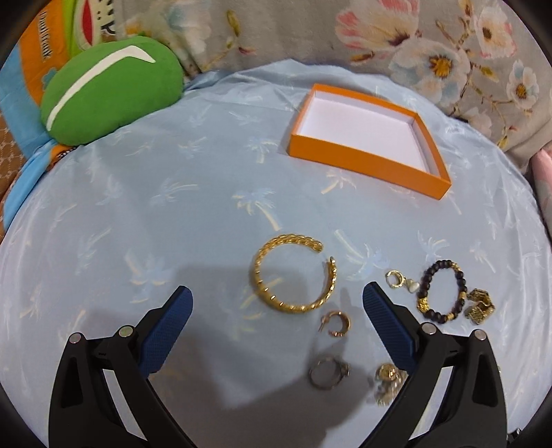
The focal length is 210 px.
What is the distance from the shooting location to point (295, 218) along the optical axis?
178mm

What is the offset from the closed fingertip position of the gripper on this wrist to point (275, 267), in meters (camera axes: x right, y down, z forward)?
(0.000, -0.004, 0.017)

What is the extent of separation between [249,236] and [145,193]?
0.123 metres

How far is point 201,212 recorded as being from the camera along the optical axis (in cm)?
17.6

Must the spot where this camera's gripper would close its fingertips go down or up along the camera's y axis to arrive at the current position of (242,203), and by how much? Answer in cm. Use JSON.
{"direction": "up", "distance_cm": 5.3}

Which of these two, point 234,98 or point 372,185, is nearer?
point 372,185

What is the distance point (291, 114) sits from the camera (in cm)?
31.2

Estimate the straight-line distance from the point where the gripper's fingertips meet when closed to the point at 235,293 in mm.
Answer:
29

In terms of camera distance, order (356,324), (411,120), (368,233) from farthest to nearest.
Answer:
(411,120)
(368,233)
(356,324)

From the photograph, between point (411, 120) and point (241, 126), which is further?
point (411, 120)

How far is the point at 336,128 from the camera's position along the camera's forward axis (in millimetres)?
289

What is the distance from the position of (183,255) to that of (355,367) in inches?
5.63

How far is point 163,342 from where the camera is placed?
72 mm

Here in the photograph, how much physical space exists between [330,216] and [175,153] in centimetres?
19.7

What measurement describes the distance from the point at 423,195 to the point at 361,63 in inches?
13.82

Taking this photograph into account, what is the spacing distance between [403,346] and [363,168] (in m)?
0.197

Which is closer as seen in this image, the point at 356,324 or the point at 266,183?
the point at 356,324

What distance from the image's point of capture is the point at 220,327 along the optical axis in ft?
0.385

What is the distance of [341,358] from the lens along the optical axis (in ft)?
0.352

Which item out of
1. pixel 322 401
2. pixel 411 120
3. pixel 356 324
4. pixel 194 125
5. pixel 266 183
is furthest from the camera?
pixel 411 120

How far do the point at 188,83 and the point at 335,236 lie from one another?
0.510m

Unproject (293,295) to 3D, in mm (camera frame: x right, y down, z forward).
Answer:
(12, 48, 134)

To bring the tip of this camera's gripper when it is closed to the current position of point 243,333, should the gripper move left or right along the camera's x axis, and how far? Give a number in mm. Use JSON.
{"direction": "left", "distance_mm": 20}

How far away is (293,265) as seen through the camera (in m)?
0.150

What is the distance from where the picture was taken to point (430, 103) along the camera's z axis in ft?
1.048

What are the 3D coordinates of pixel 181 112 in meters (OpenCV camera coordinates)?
(-0.158, -0.188, 0.297)

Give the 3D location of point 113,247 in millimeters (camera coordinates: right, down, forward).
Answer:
(-142, 21, 145)
